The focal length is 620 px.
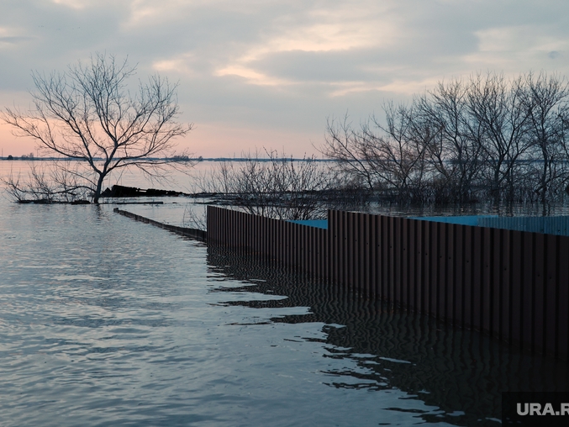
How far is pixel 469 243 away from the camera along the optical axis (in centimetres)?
789

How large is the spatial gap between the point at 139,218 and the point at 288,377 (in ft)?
70.5

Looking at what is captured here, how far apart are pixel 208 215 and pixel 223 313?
11.0m

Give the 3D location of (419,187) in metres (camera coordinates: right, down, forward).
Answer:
(8.19, -1.60, 37.86)

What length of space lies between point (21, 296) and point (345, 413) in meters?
6.93

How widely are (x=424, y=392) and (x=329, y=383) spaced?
88cm

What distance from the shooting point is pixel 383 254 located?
995 cm

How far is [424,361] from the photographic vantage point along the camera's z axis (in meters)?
6.67

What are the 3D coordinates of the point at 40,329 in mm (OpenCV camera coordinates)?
(-3141, 1490, 8036)

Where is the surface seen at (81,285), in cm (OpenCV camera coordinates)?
(-366, 129, 1124)

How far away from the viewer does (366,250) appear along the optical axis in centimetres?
1046

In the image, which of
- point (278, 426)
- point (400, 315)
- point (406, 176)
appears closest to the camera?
point (278, 426)

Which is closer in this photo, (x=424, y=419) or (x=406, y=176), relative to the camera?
(x=424, y=419)

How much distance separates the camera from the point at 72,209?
111 ft

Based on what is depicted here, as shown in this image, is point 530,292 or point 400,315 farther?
point 400,315

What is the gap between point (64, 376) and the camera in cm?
613

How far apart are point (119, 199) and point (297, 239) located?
34.7 meters

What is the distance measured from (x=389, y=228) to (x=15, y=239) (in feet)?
43.9

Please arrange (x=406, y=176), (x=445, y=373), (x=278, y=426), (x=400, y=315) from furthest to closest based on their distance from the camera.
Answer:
(x=406, y=176) > (x=400, y=315) > (x=445, y=373) > (x=278, y=426)

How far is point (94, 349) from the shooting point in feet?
23.2

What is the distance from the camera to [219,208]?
61.4ft

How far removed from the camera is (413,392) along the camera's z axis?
5.68 meters

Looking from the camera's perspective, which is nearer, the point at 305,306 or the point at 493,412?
the point at 493,412
